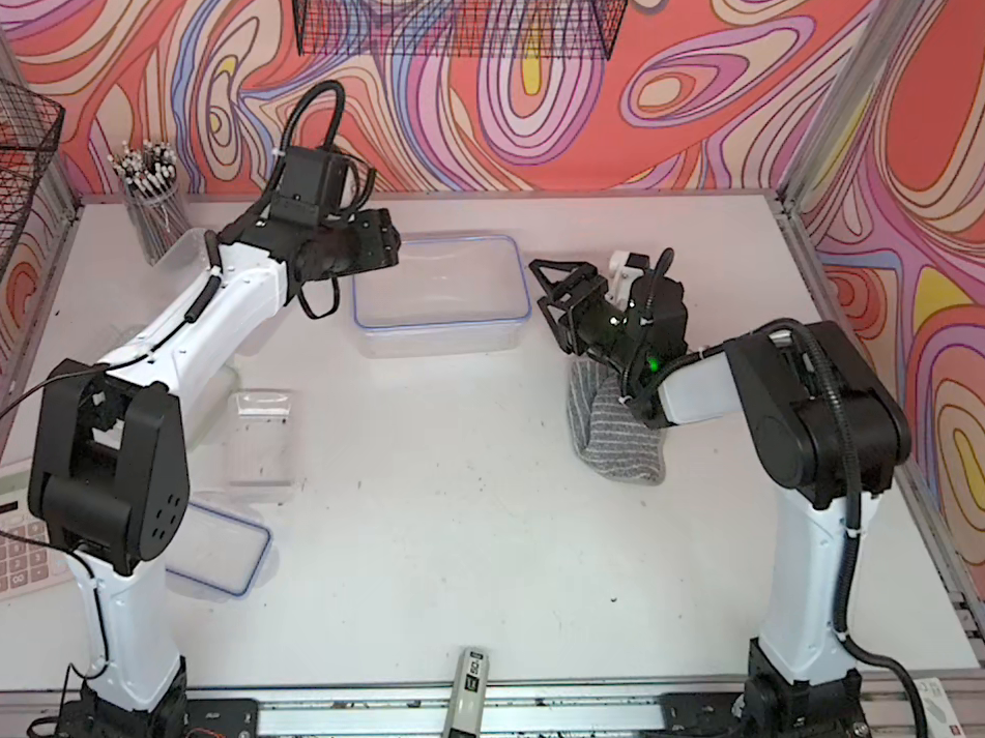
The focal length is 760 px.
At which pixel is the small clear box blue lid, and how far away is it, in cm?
(257, 455), 94.9 cm
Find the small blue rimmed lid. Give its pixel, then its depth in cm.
(218, 551), 87.2 cm
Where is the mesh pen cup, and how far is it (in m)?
(147, 171), 1.007 m
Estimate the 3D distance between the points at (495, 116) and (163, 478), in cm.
81.6
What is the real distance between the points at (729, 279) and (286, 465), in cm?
69.4
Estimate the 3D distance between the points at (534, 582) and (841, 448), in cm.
42.2
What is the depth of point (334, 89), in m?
0.757
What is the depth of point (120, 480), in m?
0.499
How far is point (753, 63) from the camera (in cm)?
109.3
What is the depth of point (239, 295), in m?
0.602
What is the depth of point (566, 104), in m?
1.140
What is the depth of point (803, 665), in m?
0.635
